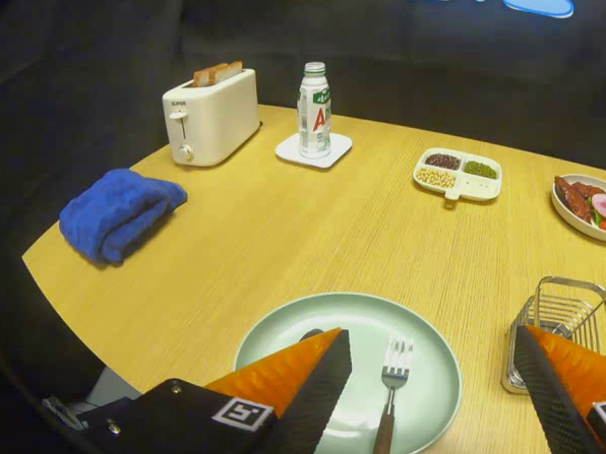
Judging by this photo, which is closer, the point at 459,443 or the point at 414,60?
the point at 459,443

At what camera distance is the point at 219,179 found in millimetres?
600

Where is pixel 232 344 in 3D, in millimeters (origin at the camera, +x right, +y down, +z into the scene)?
(-85, 138, 330)

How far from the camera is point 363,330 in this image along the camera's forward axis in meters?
0.318

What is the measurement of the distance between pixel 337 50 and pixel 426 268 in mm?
635

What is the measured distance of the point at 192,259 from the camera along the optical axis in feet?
1.450

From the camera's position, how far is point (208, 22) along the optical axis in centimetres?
84.3

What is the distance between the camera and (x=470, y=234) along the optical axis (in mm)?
419

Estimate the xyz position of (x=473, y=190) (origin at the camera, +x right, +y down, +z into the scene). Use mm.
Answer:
(268, -67, 476)

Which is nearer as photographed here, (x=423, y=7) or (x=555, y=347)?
(x=555, y=347)

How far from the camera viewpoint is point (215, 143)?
599mm

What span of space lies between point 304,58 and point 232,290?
2.218ft

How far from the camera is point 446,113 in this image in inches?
25.71

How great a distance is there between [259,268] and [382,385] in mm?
218

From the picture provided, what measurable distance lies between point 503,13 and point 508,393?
29.38 inches

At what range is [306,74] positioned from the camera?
0.516 m

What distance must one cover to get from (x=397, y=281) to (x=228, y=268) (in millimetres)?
212

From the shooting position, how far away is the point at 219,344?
0.331m

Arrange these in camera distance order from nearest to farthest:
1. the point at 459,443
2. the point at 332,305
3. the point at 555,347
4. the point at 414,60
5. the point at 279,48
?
the point at 555,347 → the point at 459,443 → the point at 332,305 → the point at 414,60 → the point at 279,48

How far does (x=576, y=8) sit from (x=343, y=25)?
0.529m

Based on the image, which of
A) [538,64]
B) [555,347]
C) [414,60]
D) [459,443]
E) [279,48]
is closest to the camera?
[555,347]

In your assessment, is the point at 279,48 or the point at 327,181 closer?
the point at 327,181

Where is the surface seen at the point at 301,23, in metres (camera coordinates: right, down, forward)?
(-0.059, -0.571, 0.705)
